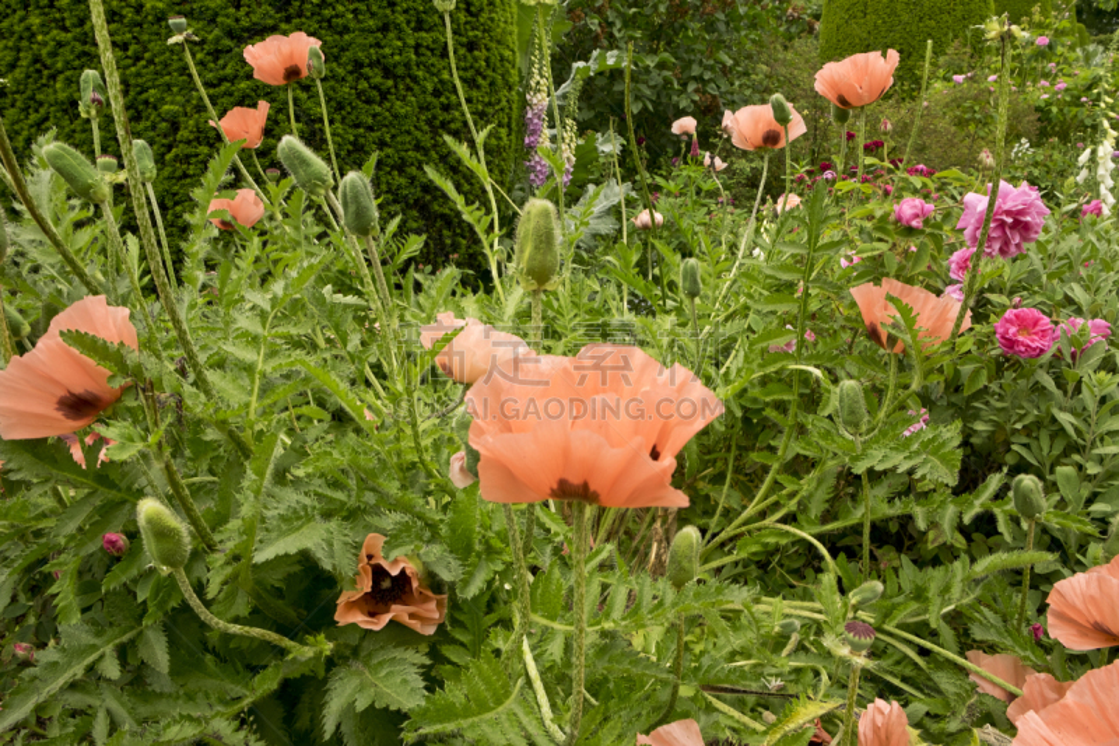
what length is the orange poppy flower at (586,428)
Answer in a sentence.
The longest visible dimension of the orange poppy flower at (586,428) is 10.9 cm.
